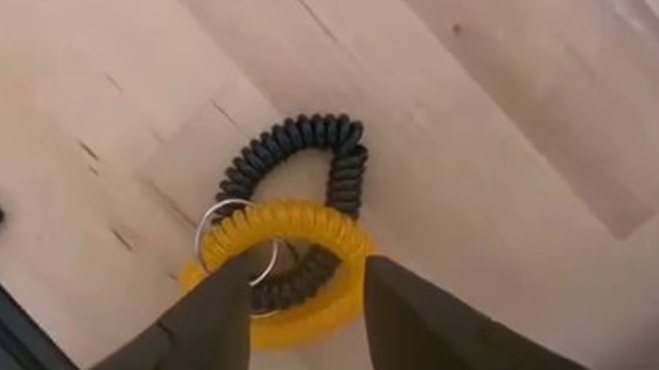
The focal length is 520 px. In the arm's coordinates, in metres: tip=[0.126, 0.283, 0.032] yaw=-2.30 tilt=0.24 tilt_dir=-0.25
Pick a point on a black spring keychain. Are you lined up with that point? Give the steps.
Black spring keychain: pixel (321, 131)
Going straight down, the gripper lands at: (313, 245)
Gap right in the picture ≈ 0.002 m
Gap up in the picture ≈ 0.030 m
Picture right, in the arm's axes = (cos(yaw), sin(yaw)) = (cos(-2.30), sin(-2.30)) = (-0.666, -0.746)
Picture up, in the arm's axes = (-sin(yaw), cos(yaw)) = (0.746, -0.666)
Move = gap right × picture right + gap up × picture up = 0.002 × (-0.666, -0.746) + 0.030 × (0.746, -0.666) = (0.021, -0.021) m
New position = tip + move = (0.126, 0.283) + (0.021, -0.021) = (0.147, 0.262) m
Distance to move = √(0.021² + (-0.021)²) = 0.030 m
Lined up (within 0.02 m)? 0.030 ≥ 0.02, so no
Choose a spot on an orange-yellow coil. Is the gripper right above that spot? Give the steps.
Orange-yellow coil: pixel (295, 220)
Going straight down, the gripper lands at: (313, 245)
Gap right in the picture ≈ -0.005 m
Gap up in the picture ≈ 0.007 m
Picture right, in the arm's axes = (cos(yaw), sin(yaw)) = (cos(-2.30), sin(-2.30)) = (-0.666, -0.746)
Picture up, in the arm's axes = (-sin(yaw), cos(yaw)) = (0.746, -0.666)
Move = gap right × picture right + gap up × picture up = -0.005 × (-0.666, -0.746) + 0.007 × (0.746, -0.666) = (0.009, -0.001) m
New position = tip + move = (0.126, 0.283) + (0.009, -0.001) = (0.135, 0.282) m
Distance to move = √(0.009² + (-0.001)²) = 0.009 m
Lined up (within 0.02 m)? 0.009 < 0.02, so yes
